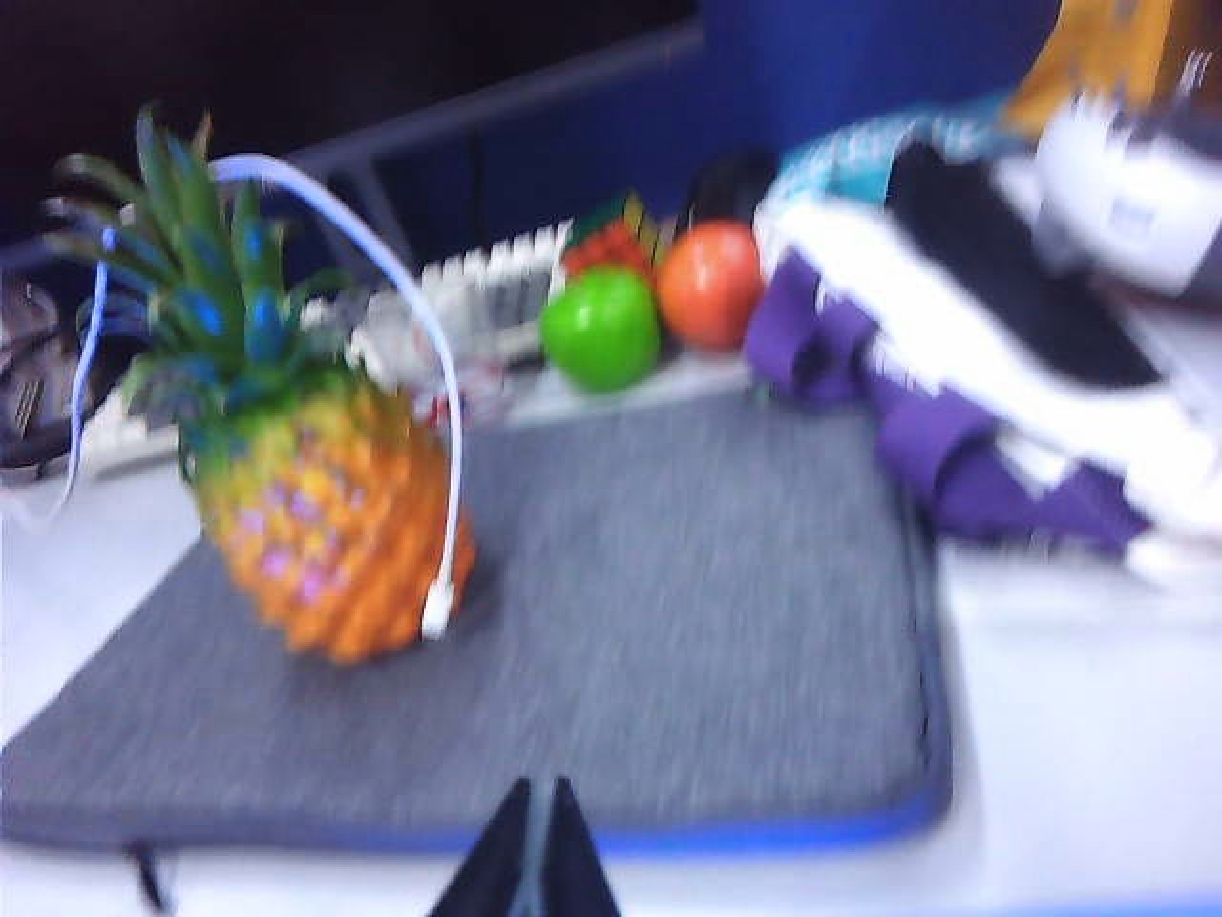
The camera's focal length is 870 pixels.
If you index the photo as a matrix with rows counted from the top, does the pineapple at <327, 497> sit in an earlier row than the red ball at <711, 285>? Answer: no
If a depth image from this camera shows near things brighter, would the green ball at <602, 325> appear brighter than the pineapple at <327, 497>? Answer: no
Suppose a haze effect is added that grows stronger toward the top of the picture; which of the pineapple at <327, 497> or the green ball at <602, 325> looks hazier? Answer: the green ball
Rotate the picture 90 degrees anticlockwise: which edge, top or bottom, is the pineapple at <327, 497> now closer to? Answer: bottom
